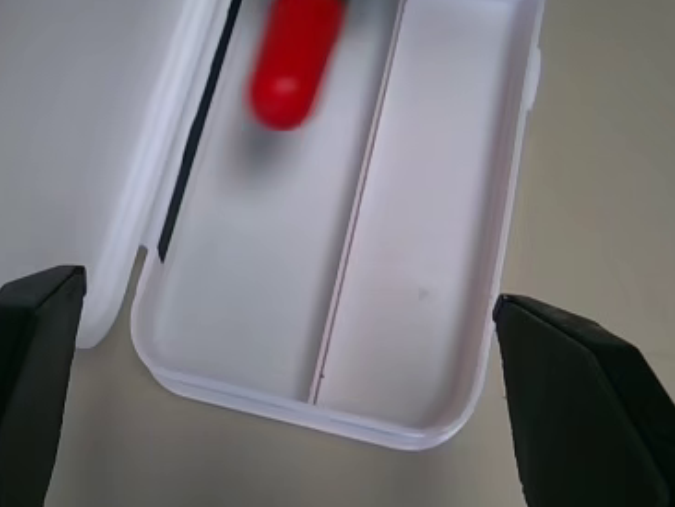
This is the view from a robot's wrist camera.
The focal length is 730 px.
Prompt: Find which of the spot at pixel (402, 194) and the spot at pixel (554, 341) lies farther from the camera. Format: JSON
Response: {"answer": "spot at pixel (402, 194)"}

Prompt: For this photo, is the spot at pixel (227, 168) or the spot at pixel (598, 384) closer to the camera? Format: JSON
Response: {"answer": "spot at pixel (598, 384)"}

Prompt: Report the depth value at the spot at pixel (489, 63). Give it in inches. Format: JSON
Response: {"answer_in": 8.3}

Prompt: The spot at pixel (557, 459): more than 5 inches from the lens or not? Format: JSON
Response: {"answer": false}

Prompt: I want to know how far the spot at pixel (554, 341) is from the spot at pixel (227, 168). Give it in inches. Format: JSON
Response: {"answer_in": 4.5}

